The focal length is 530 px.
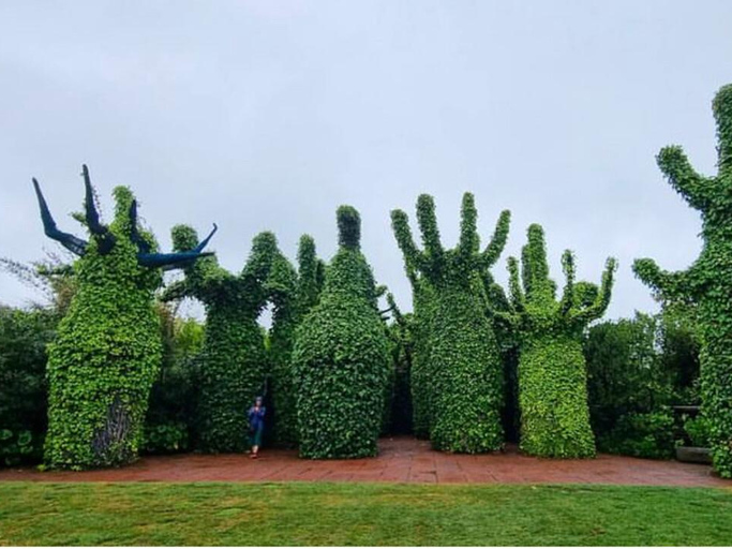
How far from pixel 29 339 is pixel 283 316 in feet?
16.8

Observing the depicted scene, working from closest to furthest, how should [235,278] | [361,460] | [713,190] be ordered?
[713,190]
[361,460]
[235,278]

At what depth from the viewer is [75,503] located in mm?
5456

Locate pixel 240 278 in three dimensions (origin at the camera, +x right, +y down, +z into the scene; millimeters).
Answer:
(-2817, 86, 11990)

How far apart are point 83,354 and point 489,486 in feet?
22.7

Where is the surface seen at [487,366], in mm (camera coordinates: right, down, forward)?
(2555, 1933, 11102)

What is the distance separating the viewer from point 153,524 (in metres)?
4.52

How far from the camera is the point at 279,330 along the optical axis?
1268 cm

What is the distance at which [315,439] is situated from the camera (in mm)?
10387

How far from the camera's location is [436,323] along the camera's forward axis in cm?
1165

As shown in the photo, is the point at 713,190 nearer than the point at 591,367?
Yes

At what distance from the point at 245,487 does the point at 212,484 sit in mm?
565

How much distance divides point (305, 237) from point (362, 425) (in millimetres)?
4932

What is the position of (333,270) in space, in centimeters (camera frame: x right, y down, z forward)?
(-68, -8, 1120)

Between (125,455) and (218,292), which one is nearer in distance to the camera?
(125,455)

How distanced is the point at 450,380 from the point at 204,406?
5404 millimetres

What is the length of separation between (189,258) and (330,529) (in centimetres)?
752

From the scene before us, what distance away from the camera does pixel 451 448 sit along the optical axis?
10872mm

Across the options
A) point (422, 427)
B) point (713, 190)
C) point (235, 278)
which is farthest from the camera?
point (422, 427)

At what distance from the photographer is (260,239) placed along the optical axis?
483 inches

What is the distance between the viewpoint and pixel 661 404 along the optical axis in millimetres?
11640

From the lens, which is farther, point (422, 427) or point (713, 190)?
point (422, 427)

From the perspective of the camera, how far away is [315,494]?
5867 millimetres
